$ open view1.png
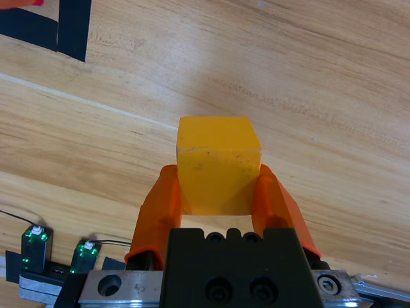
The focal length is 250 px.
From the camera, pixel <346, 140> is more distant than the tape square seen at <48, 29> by 4 cm.
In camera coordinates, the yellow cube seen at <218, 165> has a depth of 12 cm.
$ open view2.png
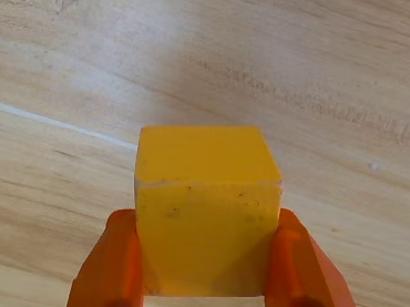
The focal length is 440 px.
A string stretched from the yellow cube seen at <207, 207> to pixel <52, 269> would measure 14 cm.
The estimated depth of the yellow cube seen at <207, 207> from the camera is 12 cm.
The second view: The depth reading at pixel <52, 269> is 23 cm.
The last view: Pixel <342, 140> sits 21 cm from the camera.
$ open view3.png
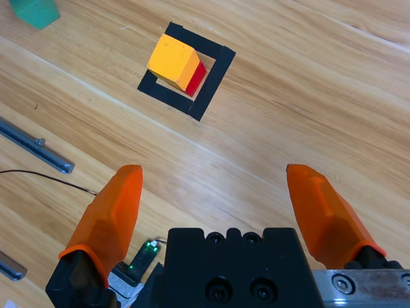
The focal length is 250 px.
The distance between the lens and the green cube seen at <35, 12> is 35 cm.
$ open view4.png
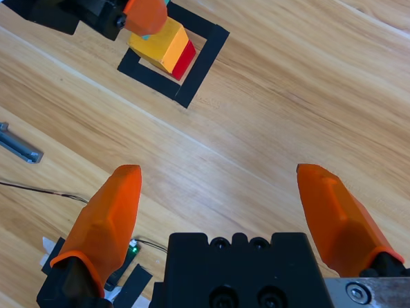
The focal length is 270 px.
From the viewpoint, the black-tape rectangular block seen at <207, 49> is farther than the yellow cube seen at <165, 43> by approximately 7 cm.
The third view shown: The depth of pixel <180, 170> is 35 cm.
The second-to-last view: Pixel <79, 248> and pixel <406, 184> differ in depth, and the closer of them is pixel <79, 248>.
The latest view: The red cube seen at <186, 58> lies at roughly 30 cm from the camera.
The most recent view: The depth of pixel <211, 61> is 32 cm.
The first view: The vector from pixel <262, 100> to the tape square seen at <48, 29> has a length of 16 cm.
